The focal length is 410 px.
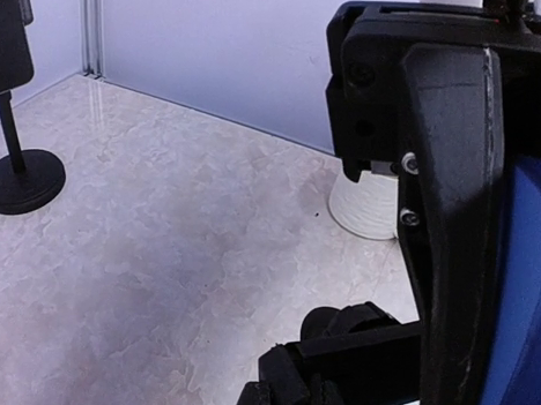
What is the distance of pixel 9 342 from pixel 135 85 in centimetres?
58.0

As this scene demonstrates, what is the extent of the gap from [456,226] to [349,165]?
0.075 m

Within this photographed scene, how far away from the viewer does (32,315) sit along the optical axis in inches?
12.57

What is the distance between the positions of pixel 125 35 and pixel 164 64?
103 mm

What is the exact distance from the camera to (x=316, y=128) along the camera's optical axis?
0.657m

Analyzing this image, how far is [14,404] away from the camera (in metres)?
0.254

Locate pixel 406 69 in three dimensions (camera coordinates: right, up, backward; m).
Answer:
(0.028, 0.027, -0.078)

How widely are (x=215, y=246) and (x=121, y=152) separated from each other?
206 millimetres

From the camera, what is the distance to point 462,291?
5.9cm

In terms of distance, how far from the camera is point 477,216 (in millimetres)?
63

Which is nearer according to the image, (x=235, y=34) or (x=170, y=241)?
(x=170, y=241)

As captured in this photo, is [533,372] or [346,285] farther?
[346,285]

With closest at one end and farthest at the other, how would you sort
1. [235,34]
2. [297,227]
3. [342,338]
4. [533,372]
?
[533,372], [342,338], [297,227], [235,34]

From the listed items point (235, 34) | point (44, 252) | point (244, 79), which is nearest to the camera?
point (44, 252)

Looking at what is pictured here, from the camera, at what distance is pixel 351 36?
89 millimetres

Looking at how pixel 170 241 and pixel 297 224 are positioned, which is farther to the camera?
pixel 297 224

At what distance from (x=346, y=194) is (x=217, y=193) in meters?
0.151

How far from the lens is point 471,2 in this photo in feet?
0.304

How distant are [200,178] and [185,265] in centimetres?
14.2

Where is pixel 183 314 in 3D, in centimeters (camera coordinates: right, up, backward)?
(-7.8, -10.0, -35.2)

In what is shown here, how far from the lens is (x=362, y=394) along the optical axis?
10.0cm

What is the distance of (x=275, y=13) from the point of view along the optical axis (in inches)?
22.36

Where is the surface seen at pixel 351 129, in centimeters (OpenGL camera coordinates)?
(2.4, 2.1, -11.7)
